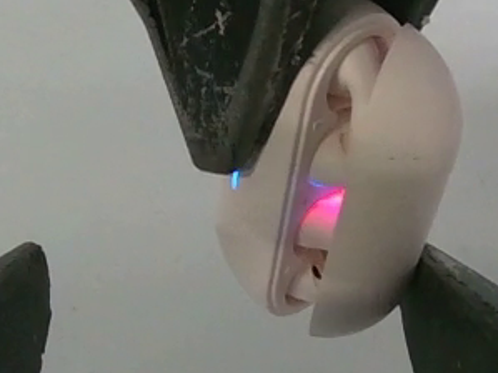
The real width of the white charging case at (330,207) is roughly 1.3 inches.
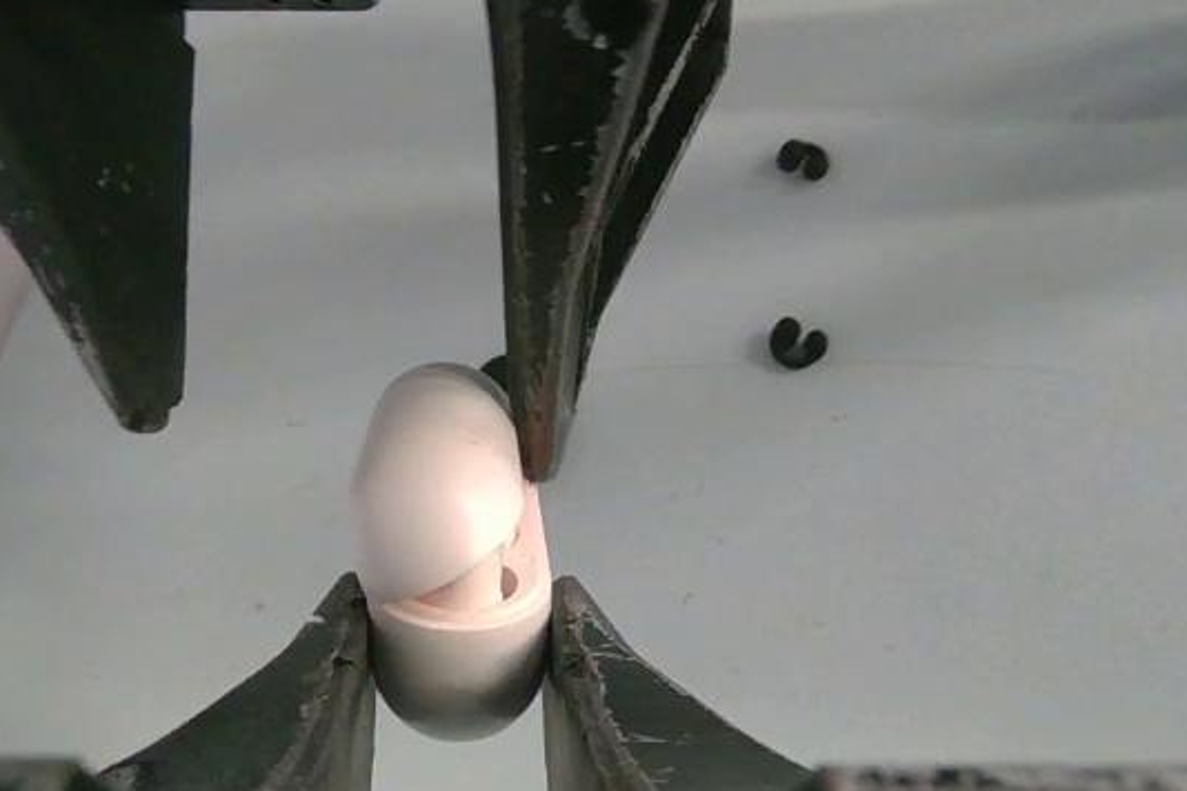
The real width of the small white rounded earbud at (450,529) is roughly 1.0 inches.
